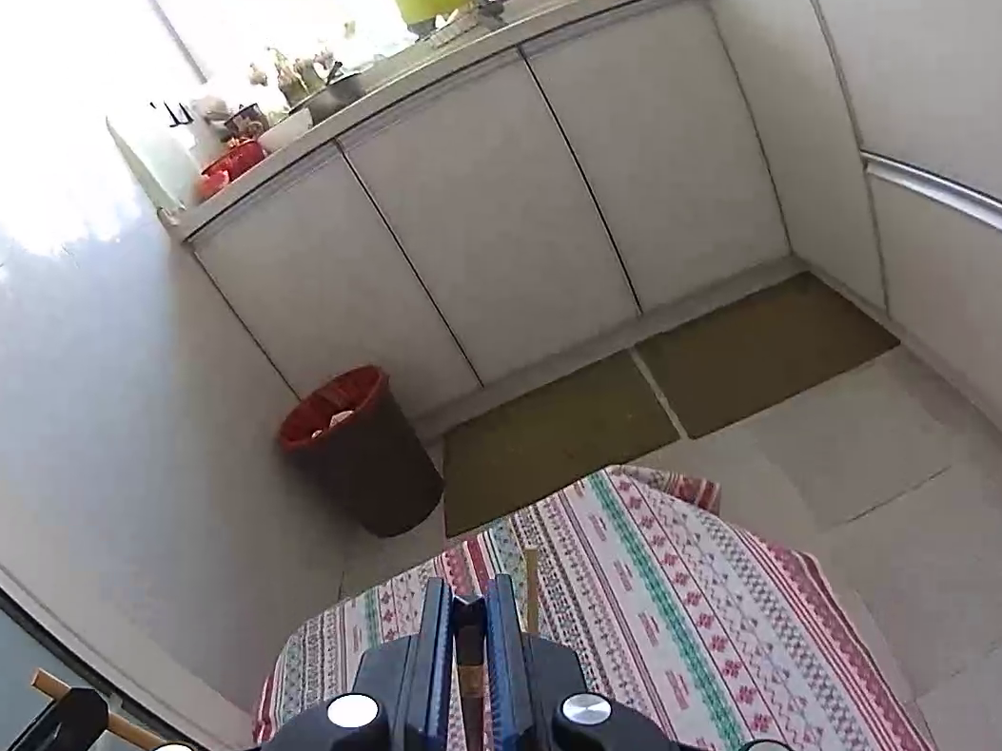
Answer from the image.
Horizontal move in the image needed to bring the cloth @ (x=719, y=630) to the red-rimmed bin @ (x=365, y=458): left.
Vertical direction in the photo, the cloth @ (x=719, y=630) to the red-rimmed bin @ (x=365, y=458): up.
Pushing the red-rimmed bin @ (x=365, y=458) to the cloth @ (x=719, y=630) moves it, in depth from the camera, closer
